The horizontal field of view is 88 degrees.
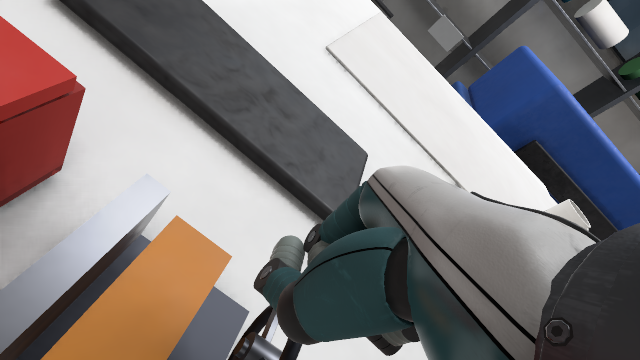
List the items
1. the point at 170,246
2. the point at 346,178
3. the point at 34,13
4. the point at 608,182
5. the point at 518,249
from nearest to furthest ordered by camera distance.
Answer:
the point at 518,249, the point at 170,246, the point at 34,13, the point at 346,178, the point at 608,182

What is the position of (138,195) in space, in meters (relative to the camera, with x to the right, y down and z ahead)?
(-0.106, 0.009, 0.193)

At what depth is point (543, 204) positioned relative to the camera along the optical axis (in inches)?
48.96

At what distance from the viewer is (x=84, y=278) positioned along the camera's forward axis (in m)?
0.166

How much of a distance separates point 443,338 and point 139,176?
28.8 centimetres

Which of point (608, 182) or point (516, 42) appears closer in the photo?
point (608, 182)

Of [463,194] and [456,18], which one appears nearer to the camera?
[463,194]

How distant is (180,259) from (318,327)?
4.84 inches

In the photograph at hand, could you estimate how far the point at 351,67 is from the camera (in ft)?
2.410

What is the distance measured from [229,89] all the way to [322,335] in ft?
1.143

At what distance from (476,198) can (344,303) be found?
0.046 m

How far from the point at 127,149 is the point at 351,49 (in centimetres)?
63.4

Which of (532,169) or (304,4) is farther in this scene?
(532,169)

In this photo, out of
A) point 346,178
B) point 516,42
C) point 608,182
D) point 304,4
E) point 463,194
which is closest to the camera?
point 463,194

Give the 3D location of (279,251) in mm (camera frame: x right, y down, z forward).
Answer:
(-20, 34, 160)

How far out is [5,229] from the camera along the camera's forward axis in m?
0.210

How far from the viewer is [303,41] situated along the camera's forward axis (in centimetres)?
66.7

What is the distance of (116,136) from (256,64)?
0.230 meters

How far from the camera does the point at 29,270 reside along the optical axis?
0.144m

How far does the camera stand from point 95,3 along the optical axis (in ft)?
1.093

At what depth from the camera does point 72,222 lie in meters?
0.236

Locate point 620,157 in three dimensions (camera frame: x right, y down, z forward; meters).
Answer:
(1.486, -0.111, 1.638)

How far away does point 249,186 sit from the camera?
36.2 centimetres
